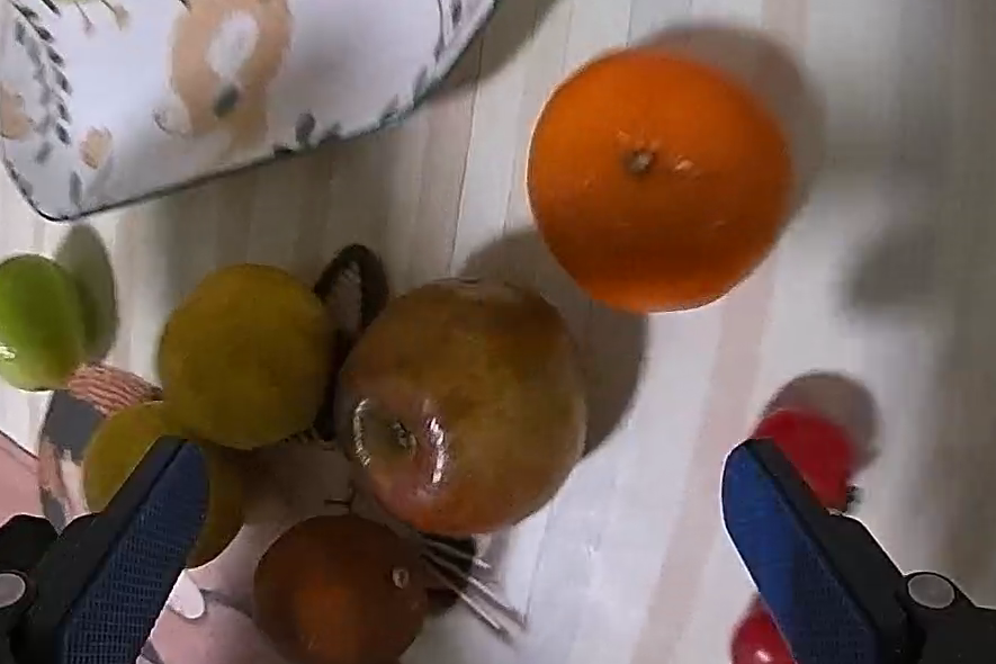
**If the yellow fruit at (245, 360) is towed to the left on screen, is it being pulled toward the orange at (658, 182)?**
no

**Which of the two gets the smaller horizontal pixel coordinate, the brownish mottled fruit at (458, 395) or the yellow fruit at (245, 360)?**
the yellow fruit

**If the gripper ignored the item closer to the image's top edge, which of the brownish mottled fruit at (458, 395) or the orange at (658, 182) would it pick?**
the brownish mottled fruit

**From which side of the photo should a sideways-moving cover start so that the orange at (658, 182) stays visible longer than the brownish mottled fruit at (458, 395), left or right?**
left

